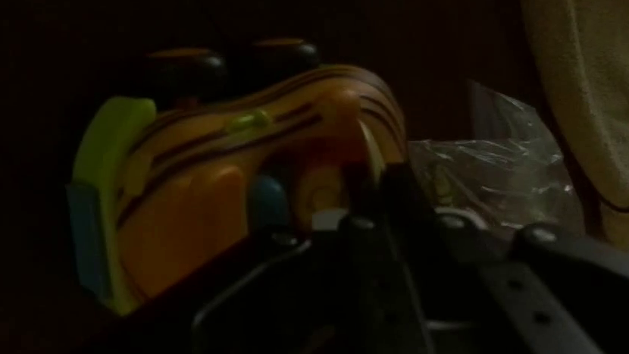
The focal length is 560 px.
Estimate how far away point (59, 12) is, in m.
0.162
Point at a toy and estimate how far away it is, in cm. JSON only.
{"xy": [196, 173], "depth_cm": 14.6}
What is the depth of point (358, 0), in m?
0.259
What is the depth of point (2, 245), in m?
0.157
